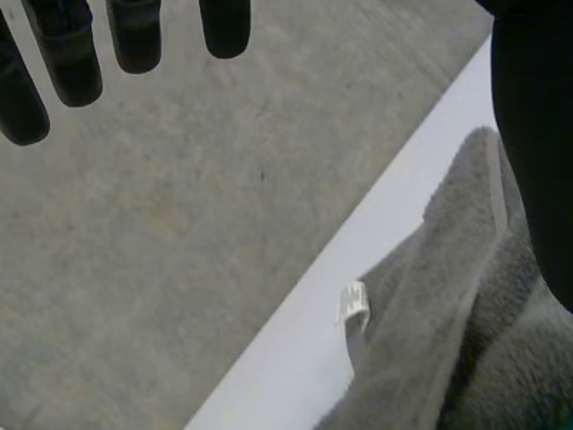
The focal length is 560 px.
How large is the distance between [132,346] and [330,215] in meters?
0.249

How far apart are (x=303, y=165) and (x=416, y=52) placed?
0.172 metres

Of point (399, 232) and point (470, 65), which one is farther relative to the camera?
point (470, 65)

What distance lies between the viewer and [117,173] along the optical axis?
54.1cm

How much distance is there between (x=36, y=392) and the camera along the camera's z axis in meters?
0.530

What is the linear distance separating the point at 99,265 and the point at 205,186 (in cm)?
13.1

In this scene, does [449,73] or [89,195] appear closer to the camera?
[89,195]

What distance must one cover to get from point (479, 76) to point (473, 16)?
92mm

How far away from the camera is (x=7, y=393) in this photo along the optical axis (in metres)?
0.522

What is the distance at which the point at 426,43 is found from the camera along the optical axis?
0.626 metres

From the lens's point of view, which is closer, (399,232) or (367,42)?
(399,232)

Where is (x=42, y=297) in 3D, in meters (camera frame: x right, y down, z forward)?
(-0.239, 0.081, 0.527)

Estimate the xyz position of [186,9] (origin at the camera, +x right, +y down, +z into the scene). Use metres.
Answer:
(-0.097, -0.197, 0.550)

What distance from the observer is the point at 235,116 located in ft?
1.873

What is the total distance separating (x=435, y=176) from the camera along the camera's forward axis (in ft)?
1.663

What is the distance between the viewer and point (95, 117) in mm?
532

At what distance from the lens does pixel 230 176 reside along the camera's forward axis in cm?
57.4

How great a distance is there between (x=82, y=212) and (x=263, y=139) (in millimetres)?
195

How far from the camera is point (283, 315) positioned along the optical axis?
0.568 meters

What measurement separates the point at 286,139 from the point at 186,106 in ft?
0.351

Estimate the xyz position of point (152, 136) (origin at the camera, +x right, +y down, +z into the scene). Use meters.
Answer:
(-0.132, -0.077, 0.548)
